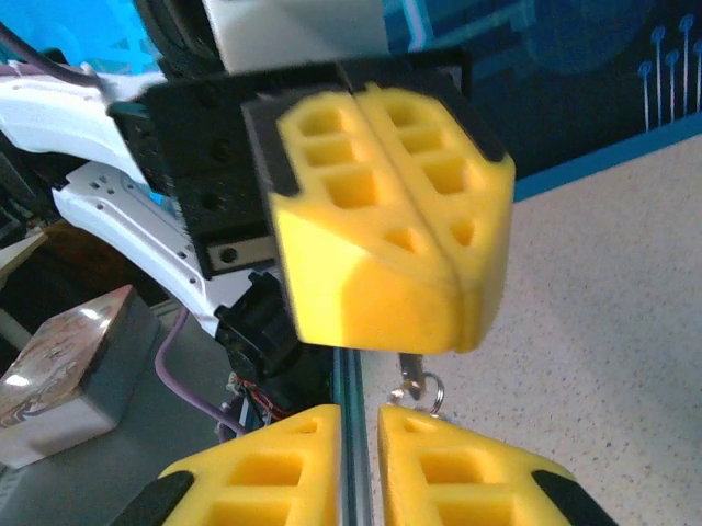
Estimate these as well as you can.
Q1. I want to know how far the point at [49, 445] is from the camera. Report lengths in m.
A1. 0.55 m.

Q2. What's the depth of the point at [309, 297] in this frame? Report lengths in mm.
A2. 84 mm.

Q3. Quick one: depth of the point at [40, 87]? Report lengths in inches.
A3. 12 in.

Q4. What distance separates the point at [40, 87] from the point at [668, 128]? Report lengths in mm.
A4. 789 mm.

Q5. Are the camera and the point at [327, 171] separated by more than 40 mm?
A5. Yes.

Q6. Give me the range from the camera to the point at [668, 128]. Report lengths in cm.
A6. 65 cm.

